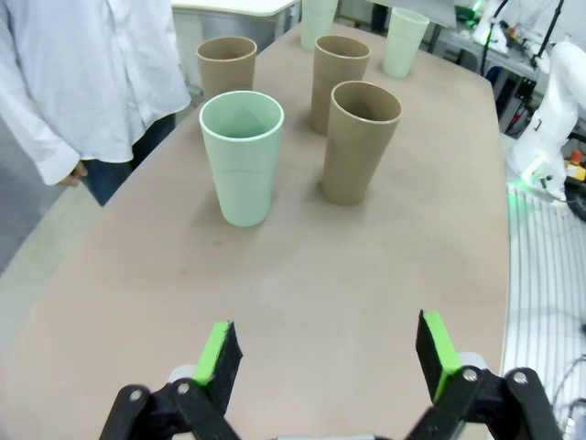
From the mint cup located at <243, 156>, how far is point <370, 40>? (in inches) ~29.7 inches
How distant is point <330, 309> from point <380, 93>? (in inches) ~10.9 inches
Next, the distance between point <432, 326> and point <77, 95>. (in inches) ~26.7 inches
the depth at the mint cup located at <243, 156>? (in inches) ~12.8 inches
